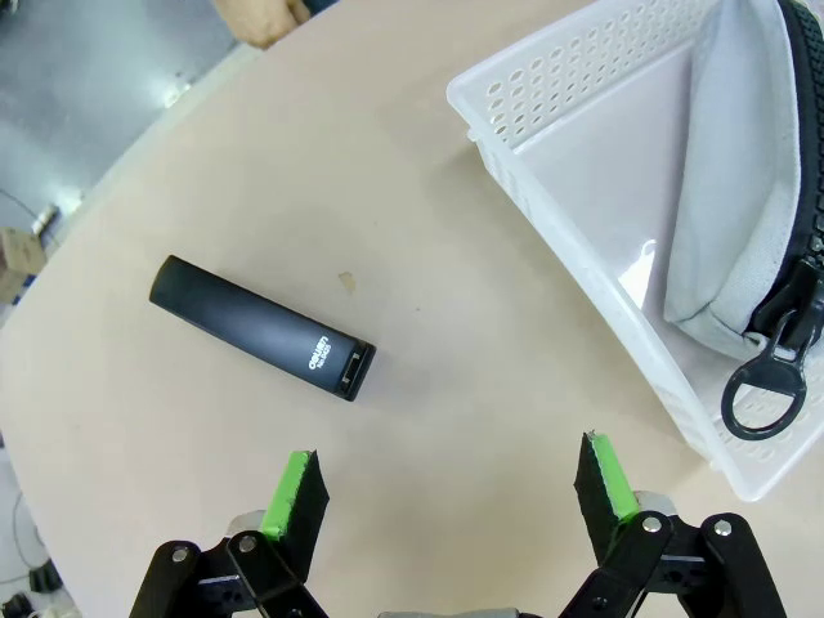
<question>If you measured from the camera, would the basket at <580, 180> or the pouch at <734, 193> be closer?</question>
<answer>The pouch is closest.</answer>
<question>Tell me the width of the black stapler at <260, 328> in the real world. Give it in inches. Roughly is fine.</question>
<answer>roughly 1 in</answer>
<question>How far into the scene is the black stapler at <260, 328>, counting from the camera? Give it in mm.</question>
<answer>219 mm from the camera.</answer>
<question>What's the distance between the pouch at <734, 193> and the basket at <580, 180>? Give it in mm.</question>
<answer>It comes to 90 mm.</answer>
